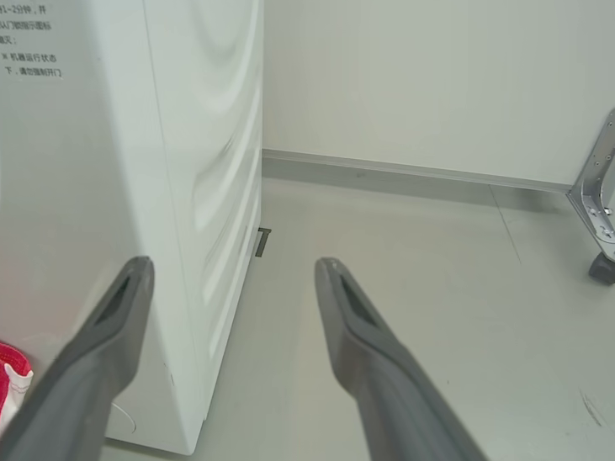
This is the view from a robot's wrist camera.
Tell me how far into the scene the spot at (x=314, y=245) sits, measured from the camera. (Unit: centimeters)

Looks like 76.4 cm.

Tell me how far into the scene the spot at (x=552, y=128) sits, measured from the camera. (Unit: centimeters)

Looks like 76.8 cm.

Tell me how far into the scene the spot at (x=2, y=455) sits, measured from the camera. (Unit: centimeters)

Looks like 5.1 cm.

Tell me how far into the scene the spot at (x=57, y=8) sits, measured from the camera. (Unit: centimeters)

Looks like 16.1 cm.

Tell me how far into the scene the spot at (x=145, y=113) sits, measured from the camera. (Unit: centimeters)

Looks like 22.1 cm.

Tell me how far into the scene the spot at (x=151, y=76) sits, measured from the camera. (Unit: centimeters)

Looks like 22.2 cm.

